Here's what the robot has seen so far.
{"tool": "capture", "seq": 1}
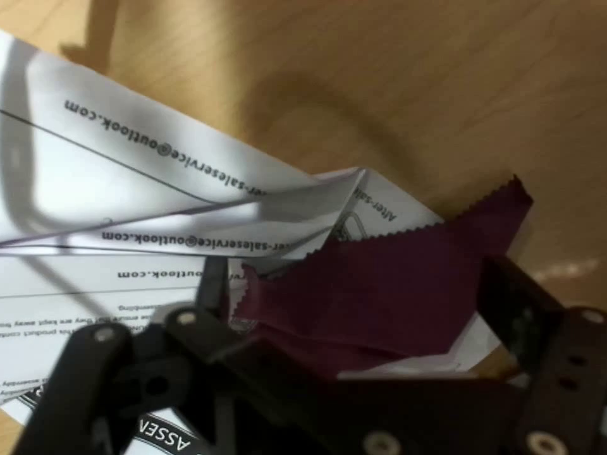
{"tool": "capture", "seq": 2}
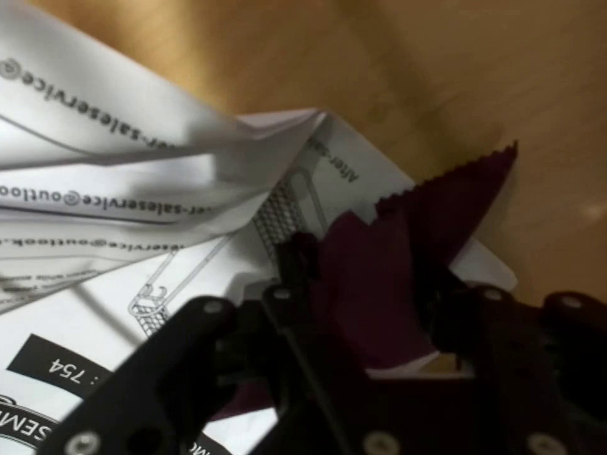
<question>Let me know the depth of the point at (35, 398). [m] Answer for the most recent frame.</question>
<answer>0.195</answer>
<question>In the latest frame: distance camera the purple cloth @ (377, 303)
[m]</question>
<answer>0.161</answer>
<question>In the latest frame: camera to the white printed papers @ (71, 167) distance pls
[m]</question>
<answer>0.140</answer>
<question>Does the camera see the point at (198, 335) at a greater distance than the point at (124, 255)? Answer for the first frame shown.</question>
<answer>no</answer>
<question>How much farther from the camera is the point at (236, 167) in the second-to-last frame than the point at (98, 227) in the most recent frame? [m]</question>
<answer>0.046</answer>
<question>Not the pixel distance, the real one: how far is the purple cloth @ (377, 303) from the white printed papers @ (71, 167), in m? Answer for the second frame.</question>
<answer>0.109</answer>
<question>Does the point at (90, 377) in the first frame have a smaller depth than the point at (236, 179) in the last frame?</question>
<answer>yes</answer>
